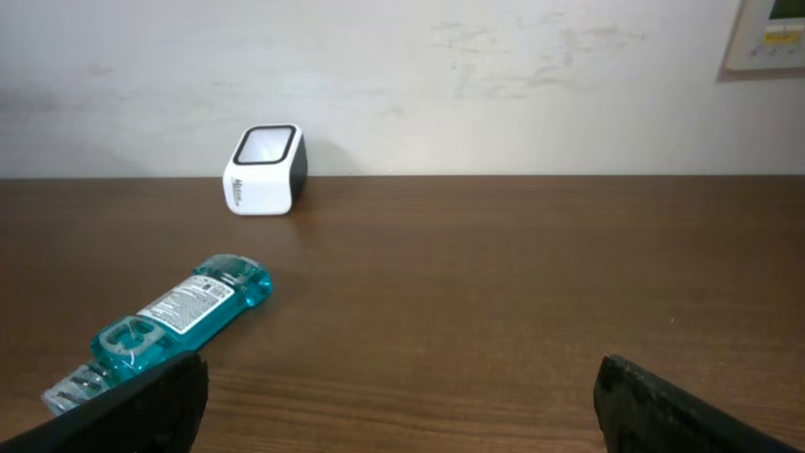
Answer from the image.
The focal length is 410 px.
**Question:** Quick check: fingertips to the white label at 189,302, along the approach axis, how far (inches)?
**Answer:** The white label at 189,302 is 8.1 in ahead.

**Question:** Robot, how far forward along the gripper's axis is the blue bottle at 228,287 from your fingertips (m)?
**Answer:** Roughly 0.228 m ahead of the tips.

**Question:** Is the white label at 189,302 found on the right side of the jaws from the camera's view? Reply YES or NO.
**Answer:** NO

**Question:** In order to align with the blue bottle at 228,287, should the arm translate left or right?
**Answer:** My answer: left.

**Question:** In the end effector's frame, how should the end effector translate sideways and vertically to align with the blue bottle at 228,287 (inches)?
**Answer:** You'd move 5.9 in left and 5.0 in down.

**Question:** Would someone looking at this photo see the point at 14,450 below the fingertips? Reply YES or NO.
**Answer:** YES.

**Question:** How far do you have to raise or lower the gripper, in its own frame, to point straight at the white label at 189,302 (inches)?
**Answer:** It's 5.0 in down in the gripper's frame.

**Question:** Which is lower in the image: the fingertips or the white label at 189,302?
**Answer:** In the image, the fingertips appear lower than the white label at 189,302.

